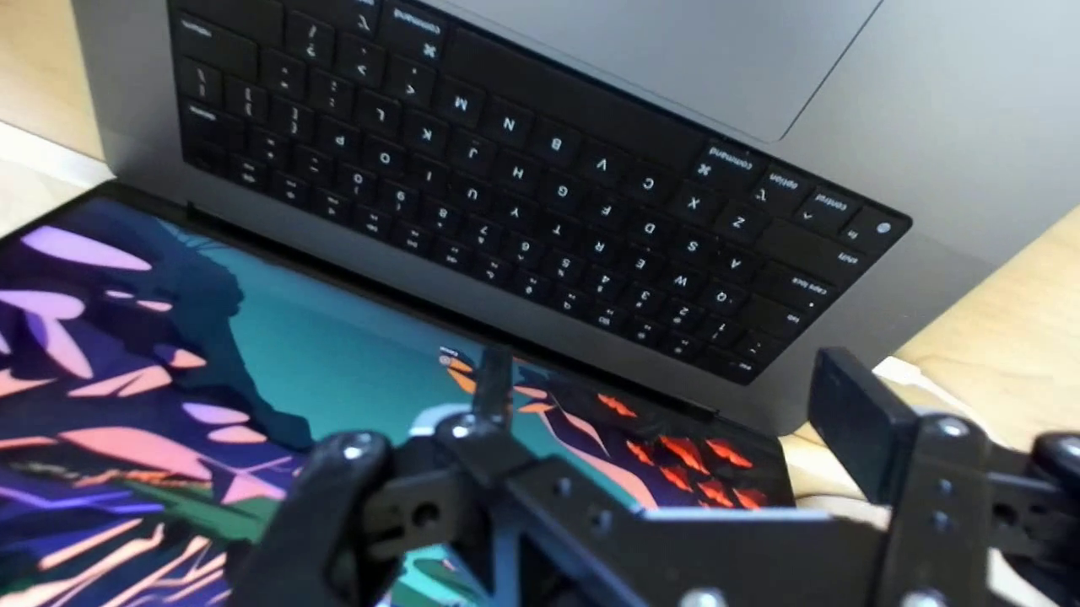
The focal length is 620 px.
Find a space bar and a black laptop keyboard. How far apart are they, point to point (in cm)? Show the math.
Space bar: pixel (553, 91), depth: about 21.9 cm
Black laptop keyboard: pixel (365, 110), depth: about 23.9 cm
Gap in the image plane: about 7.2 cm
Depth gap = 23.9 - 21.9 = 2.0 cm
Straight-line distance = sqrt(gap in the image plane^2 + depth gap^2) = sqrt(7.2^2 + 2.0^2) = 7.5 cm
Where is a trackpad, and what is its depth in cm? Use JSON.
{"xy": [737, 57], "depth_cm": 19.9}
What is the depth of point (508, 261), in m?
0.280
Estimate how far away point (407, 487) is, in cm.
11.1
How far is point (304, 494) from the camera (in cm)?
9.7
